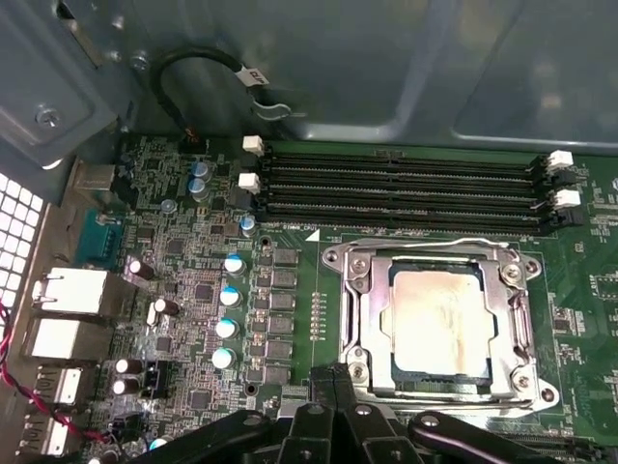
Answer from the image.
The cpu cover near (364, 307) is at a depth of 0.17 m.
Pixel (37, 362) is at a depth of 0.15 m.
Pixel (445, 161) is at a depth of 0.19 m.
